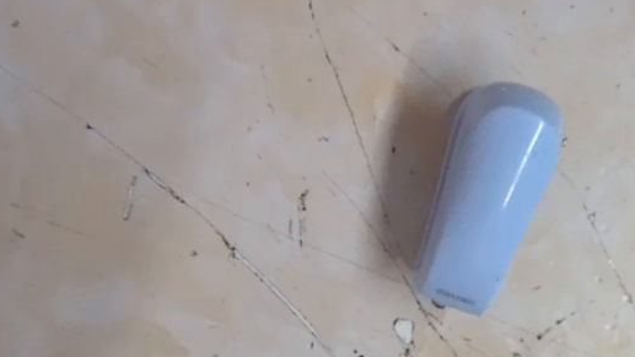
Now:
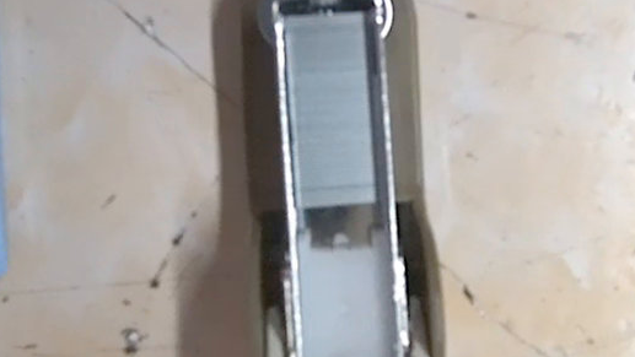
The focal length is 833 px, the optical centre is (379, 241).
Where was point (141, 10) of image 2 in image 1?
[592, 208]
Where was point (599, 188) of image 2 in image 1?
out of view
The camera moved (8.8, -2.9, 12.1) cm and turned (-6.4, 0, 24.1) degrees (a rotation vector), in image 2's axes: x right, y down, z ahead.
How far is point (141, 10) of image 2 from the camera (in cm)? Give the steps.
Same point in image 1: (592, 208)
Lens distortion: small, but non-square pixels can throw off triangulation
Estimated depth ≈ 13.0 cm
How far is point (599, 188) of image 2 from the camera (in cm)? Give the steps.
Same point in image 1: out of view, so can't triangulate
Estimated depth ≈ 14.0 cm
